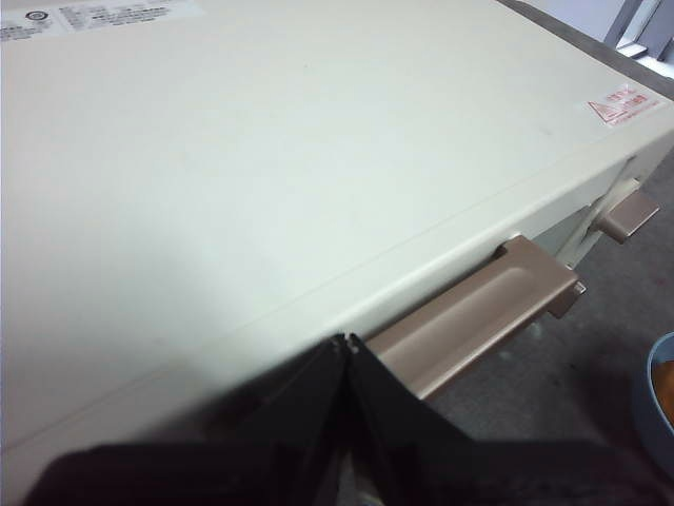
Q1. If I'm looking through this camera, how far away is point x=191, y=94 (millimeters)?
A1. 218mm

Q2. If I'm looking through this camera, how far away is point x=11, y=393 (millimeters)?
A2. 120mm

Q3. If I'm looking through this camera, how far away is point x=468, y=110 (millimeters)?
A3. 238mm

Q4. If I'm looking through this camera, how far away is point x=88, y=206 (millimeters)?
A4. 165mm

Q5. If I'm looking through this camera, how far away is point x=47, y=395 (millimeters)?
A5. 120mm

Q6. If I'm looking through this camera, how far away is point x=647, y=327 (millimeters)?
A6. 427mm

